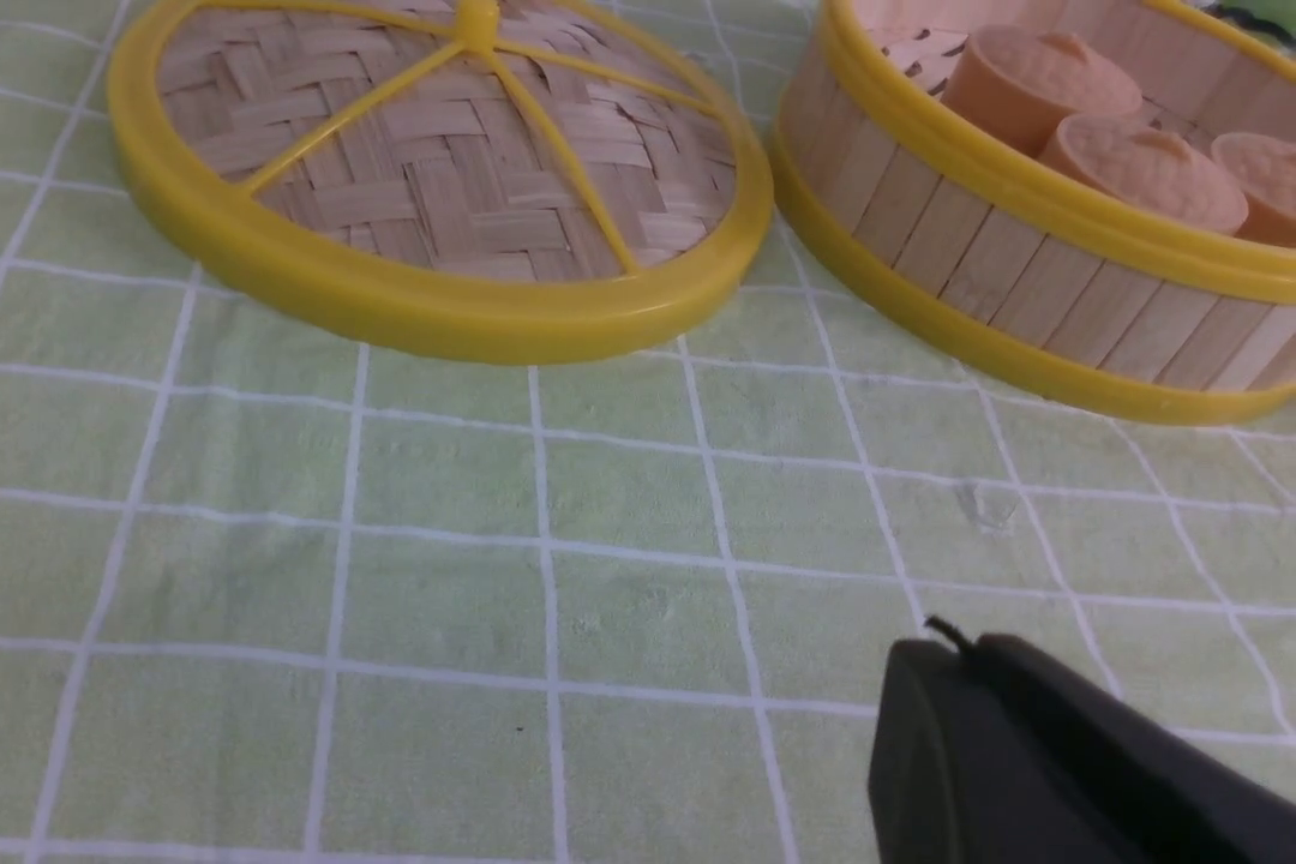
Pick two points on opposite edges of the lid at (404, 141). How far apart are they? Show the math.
True span: about 18.2 cm
Opposite edges: (185, 141), (729, 141)
Span in the image = 729 - 185 = 544 px
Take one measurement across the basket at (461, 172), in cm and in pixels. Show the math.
True span: about 20.6 cm
Opposite edges: (126, 181), (766, 181)
Span in the image = 766 - 126 = 640 px
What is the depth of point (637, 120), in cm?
35.7
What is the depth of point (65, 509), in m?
0.238
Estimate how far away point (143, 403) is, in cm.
26.5
